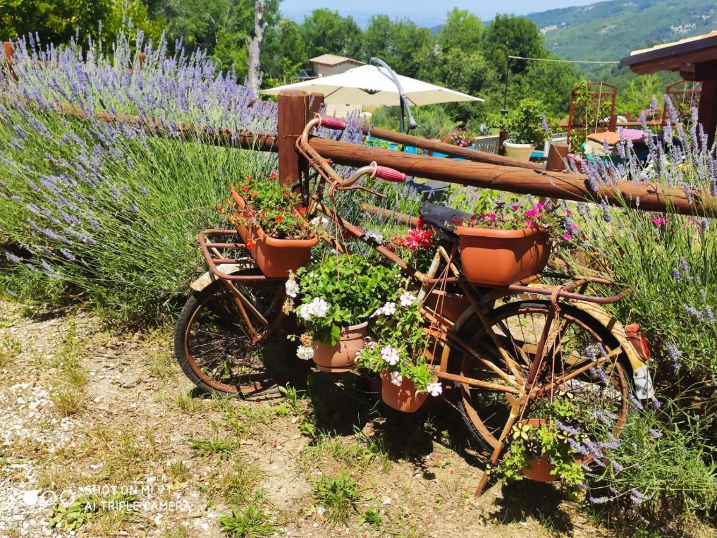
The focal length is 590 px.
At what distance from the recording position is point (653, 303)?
241 centimetres

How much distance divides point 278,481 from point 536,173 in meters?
1.84

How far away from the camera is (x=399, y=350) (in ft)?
8.82

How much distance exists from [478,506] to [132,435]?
1.73 m

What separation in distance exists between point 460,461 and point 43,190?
3279 millimetres

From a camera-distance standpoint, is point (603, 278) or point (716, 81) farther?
point (716, 81)

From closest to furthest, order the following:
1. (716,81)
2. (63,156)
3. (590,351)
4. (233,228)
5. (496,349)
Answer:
(590,351) → (496,349) → (233,228) → (63,156) → (716,81)

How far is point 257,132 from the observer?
12.3ft

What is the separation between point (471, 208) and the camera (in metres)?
4.97

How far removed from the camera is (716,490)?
2.19 meters

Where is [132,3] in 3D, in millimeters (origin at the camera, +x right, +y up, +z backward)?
(-5470, 6441, -14422)

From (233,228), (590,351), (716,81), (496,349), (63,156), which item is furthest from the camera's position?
(716,81)

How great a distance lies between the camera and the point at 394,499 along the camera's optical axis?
2.69 metres

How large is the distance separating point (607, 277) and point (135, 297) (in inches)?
112

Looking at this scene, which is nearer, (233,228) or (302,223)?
(302,223)

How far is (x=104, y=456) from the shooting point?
2.84 m

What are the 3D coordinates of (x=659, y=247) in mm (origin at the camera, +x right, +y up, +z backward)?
(1232, 87, -2430)

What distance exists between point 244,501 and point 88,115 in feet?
9.46

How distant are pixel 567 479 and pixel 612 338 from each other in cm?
60

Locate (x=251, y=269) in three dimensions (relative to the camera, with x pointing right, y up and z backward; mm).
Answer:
(-566, -5, -3139)

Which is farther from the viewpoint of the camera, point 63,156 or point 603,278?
point 63,156

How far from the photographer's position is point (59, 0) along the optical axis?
454 inches

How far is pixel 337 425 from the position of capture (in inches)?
125
